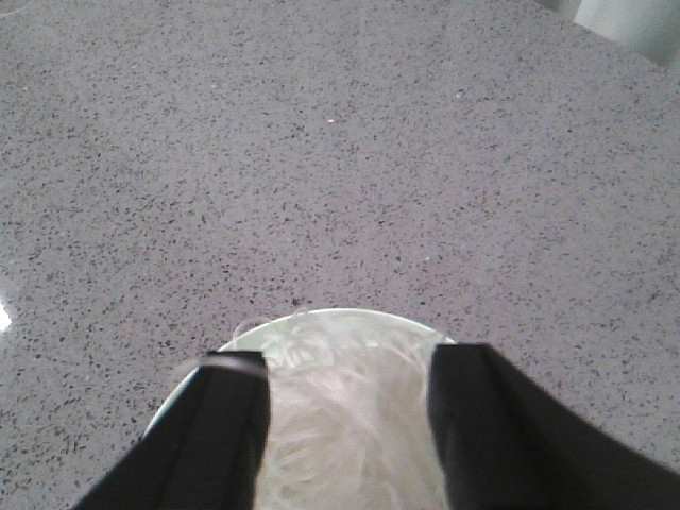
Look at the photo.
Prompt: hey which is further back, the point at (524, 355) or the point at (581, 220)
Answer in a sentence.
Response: The point at (581, 220) is further.

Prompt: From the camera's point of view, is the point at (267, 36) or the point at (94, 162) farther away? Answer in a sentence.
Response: The point at (267, 36) is the farther one.

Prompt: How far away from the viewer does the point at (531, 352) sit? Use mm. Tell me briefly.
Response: Maybe 271 mm.

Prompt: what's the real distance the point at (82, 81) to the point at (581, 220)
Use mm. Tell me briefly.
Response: About 359 mm apart.

